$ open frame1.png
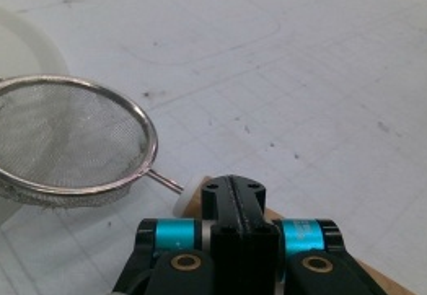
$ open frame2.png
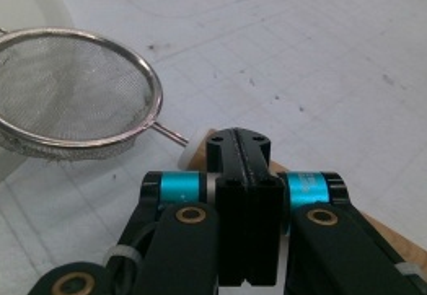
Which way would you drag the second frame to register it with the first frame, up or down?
down

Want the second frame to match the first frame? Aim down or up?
up

